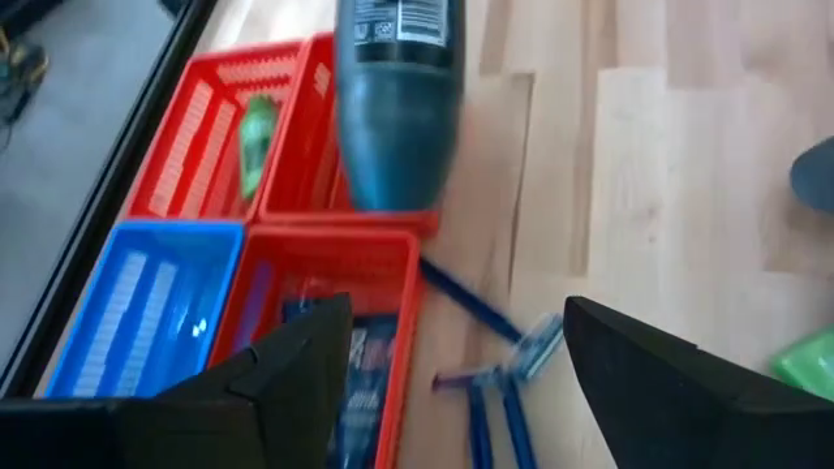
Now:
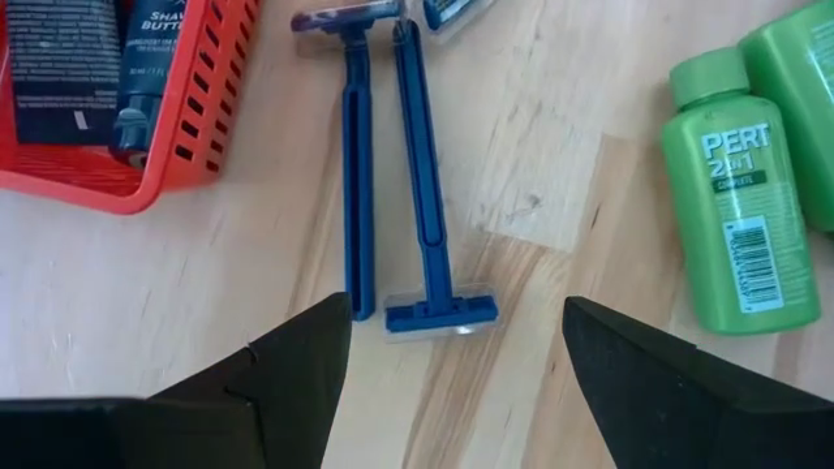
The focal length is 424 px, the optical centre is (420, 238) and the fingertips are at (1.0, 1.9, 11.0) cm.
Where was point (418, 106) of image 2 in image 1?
[522, 438]
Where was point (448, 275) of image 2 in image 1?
out of view
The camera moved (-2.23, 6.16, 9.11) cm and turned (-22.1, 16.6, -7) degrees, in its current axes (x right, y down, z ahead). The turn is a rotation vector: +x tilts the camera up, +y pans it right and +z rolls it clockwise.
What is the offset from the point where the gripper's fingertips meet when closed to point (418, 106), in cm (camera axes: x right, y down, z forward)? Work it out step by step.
Same point in image 1: (522, 438)
Lens distortion: small
With the camera's turn undone = (522, 438) rotated by (22.1, -16.6, 7) degrees = (380, 261)
Disparity in y = 261 - 106 = 155 px
Pixels from centre = 261 - 238 = 23 px
Depth = (focal length * move down - pixels from centre * move ahead) / disparity = (424 * 6.16 - 23 * 9.11) / 155 = (2611.84 - 209.53) / 155 = 2402.31 / 155 = 15.5 cm
Right of the camera = (x - centre x) * depth / focal length = (418 - 420) * 15.5 / 424 = -0.1 cm
Down from the camera = (y - centre y) * depth / focal length = (106 - 238) * 15.5 / 424 = -4.8 cm
From the fingertips = (right, down, depth) - fingertips = (-0.1, -4.8, 15.5) - (1.0, 1.9, 11.0) = (-1.1, -6.7, 4.5) cm
If I closed now, would that point be between the fingertips? no
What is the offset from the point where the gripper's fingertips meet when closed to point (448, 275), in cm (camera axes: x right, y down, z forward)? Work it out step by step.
Same point in image 1: out of view, so can't triangulate
Depth ~ 14.8 cm
Right of the camera = (x - centre x) * depth / focal length = (448 - 420) * 14.8 / 424 = 1.0 cm
Down from the camera = (y - centre y) * depth / focal length = (275 - 238) * 14.8 / 424 = 1.3 cm
From the fingertips = (right, down, depth) - fingertips = (1.0, 1.3, 14.8) - (1.0, 1.9, 11.0) = (0.0, -0.6, 3.8) cm
If I closed now, would that point be between the fingertips? no
